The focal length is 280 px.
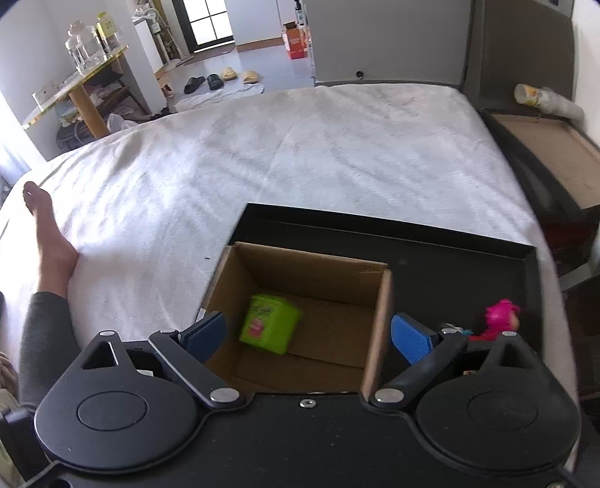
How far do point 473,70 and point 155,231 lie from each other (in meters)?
1.587

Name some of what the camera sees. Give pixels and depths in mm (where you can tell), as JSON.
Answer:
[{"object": "white blanket", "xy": [300, 150], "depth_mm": 471}, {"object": "cardboard box", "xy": [311, 270], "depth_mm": 250}, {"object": "pink toy", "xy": [501, 315], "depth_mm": 241}, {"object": "tin", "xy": [529, 94]}, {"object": "green box", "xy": [270, 323], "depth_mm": 245}, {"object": "black tray", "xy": [450, 263], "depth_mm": 311}]

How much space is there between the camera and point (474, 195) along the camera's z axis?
362 millimetres

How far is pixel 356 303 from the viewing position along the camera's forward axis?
0.280 m

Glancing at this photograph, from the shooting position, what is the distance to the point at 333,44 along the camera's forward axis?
1.177m

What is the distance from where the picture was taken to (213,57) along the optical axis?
213.6 cm

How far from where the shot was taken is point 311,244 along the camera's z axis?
350mm

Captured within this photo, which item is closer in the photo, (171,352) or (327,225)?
(171,352)

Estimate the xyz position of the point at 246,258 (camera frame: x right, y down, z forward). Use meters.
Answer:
(-0.058, 0.009, 0.259)

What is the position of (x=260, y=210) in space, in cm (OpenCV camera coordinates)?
(-6.3, -4.9, 36.5)

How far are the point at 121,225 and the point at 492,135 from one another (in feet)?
2.593

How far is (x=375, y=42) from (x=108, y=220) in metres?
1.437

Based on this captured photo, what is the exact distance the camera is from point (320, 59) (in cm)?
127.0

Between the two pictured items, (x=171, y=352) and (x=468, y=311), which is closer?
(x=171, y=352)

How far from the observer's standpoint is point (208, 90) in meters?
1.665

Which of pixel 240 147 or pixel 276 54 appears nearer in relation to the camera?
pixel 240 147

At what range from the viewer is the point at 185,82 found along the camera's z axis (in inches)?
73.27

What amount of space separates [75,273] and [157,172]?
0.889 feet
